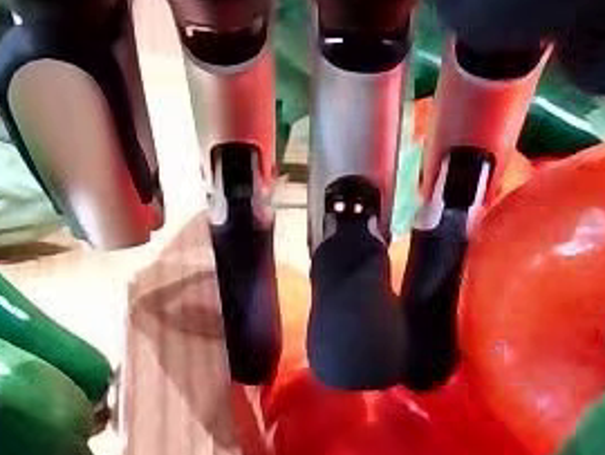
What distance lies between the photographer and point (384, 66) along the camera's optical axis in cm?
9.3

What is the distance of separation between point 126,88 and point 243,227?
33 millimetres

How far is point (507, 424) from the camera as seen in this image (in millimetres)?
89

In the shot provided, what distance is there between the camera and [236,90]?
9.8 cm

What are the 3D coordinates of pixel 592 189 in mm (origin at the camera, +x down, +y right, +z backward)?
(-5, 38, -91)

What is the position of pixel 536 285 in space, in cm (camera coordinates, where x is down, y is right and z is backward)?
(0.8, 3.1, -8.9)

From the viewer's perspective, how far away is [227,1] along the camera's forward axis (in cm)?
7.8

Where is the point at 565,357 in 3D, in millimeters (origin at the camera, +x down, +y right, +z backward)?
(16, 33, -83)

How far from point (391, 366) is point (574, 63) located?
49 mm

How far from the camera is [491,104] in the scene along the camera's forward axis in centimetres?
10.6

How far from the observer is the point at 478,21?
6.1 cm

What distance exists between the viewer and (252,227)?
0.12 meters

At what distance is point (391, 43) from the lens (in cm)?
9.0

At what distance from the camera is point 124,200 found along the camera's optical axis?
10.0cm
